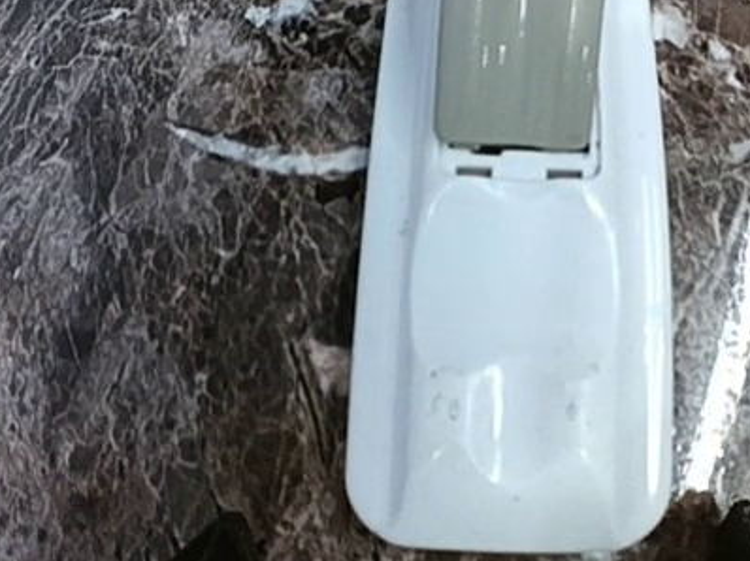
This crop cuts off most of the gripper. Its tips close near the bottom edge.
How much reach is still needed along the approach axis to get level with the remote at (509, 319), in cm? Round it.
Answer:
1 cm
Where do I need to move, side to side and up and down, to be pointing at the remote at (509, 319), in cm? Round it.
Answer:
0 cm to the right and 4 cm up
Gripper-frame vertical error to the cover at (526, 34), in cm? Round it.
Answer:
7 cm up
